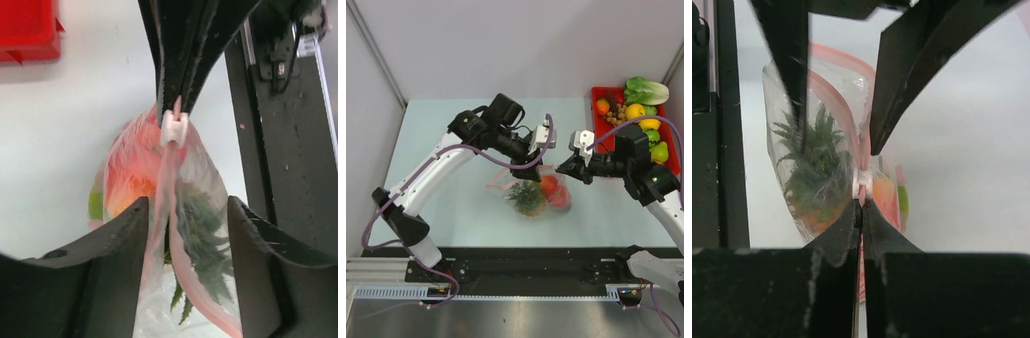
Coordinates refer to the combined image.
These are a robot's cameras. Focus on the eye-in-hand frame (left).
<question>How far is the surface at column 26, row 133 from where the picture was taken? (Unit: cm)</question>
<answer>45.3 cm.</answer>
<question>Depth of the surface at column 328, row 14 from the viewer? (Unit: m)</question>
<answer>0.471 m.</answer>
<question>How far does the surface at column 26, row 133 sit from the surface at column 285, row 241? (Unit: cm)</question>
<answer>45.8 cm.</answer>
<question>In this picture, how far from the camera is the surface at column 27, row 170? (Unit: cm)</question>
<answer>44.7 cm.</answer>
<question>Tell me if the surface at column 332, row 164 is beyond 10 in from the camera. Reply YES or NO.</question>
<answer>YES.</answer>
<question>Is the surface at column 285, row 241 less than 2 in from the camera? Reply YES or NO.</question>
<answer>NO.</answer>
